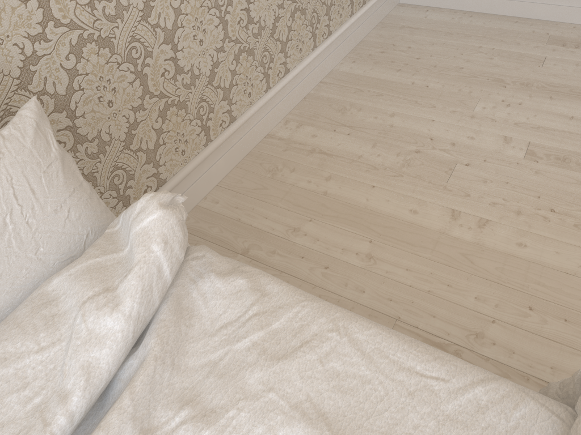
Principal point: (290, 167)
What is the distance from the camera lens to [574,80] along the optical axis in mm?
2060

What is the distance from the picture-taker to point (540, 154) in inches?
67.7

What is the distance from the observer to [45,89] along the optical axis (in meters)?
1.11

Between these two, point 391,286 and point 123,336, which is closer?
point 123,336

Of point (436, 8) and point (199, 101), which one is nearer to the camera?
point (199, 101)

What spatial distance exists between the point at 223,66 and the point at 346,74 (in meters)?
0.80

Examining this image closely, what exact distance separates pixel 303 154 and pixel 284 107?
0.28 m

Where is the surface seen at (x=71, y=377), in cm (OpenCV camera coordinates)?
(-27, 26, 63)

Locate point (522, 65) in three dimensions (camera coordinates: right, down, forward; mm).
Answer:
(1013, -446, 2189)

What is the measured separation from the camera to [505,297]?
4.24 feet

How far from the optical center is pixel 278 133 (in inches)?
77.2

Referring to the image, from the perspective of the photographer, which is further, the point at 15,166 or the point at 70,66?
the point at 70,66

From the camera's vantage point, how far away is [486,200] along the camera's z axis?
1.57 meters

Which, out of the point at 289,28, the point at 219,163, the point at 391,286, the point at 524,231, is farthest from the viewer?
the point at 289,28

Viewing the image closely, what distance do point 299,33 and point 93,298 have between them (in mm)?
1528

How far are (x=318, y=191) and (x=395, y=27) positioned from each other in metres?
1.31

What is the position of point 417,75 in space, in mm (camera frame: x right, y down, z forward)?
(559, -404, 2206)

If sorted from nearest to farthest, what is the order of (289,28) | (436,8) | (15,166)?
1. (15,166)
2. (289,28)
3. (436,8)

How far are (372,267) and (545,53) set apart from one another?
1475mm

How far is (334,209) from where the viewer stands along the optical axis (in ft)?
5.26

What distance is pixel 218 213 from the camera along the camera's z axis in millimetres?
1638

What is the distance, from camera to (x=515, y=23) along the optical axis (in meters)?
2.51

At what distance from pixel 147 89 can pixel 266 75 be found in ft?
1.96
